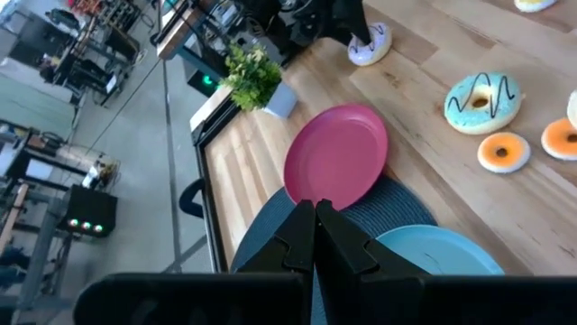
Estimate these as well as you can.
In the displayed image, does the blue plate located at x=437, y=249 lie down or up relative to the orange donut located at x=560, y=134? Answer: down
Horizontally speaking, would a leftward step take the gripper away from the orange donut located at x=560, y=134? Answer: yep
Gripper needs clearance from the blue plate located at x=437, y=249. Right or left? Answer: left
